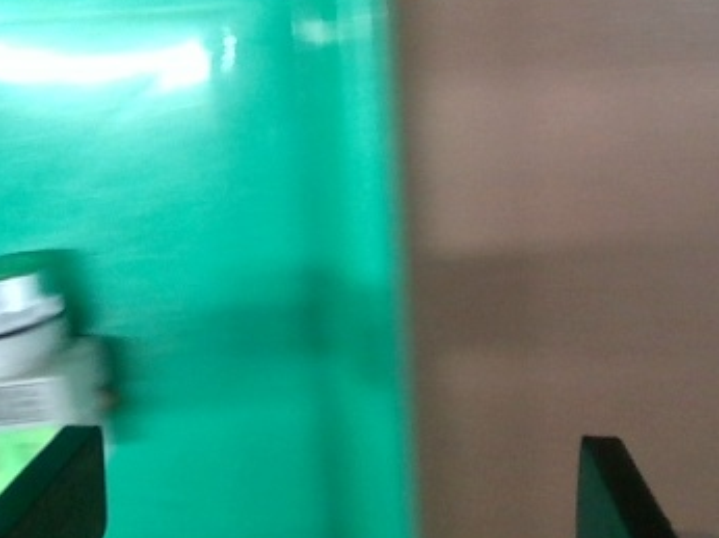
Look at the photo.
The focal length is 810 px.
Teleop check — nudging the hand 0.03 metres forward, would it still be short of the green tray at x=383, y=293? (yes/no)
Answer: Yes
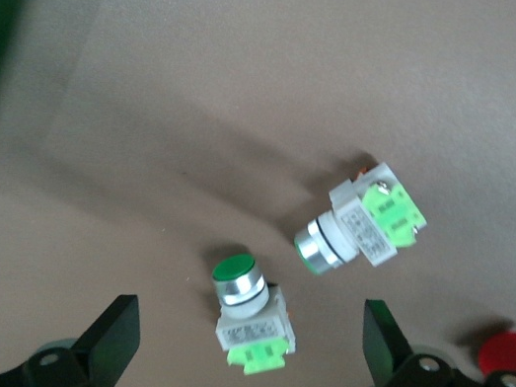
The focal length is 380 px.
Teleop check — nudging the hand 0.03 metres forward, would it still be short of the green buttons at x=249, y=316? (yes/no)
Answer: Yes
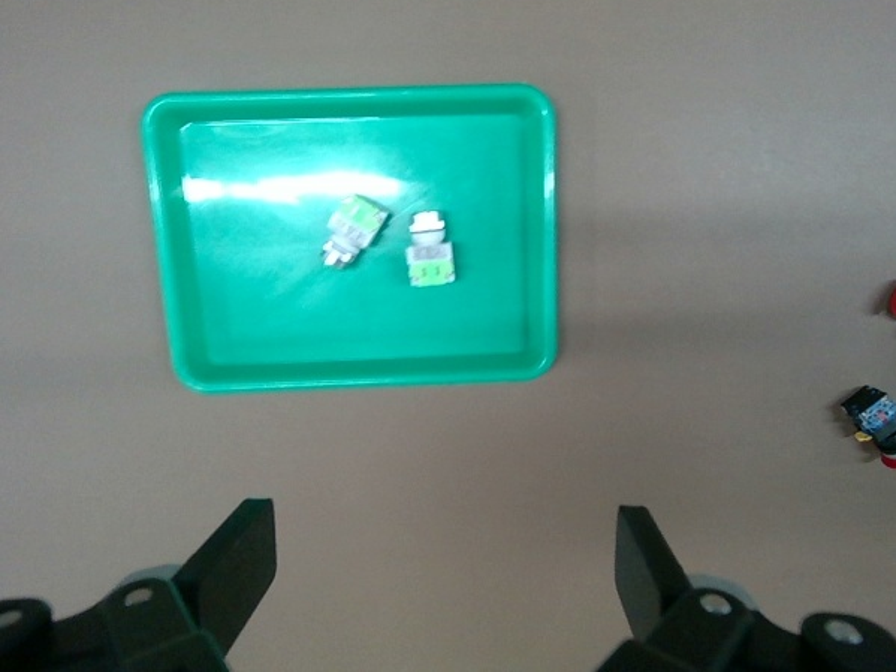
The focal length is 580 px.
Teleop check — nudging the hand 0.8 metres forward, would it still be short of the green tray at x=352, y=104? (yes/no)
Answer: No
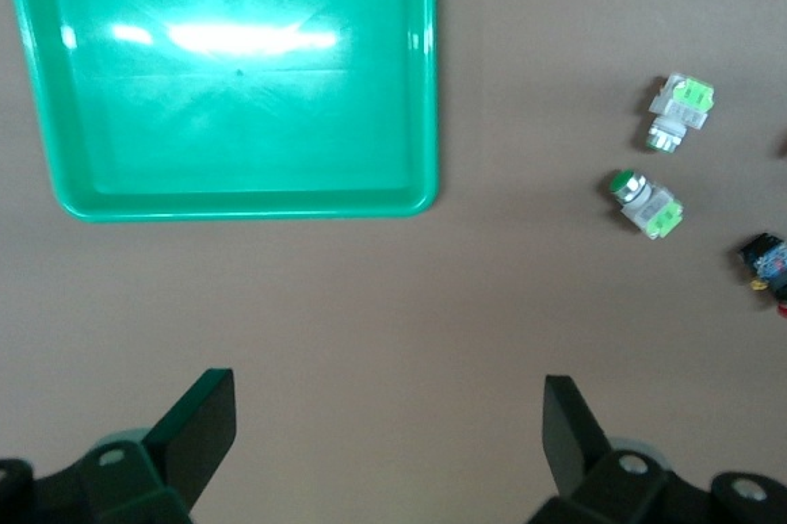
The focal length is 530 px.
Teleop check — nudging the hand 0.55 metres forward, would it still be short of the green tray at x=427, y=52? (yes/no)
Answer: No
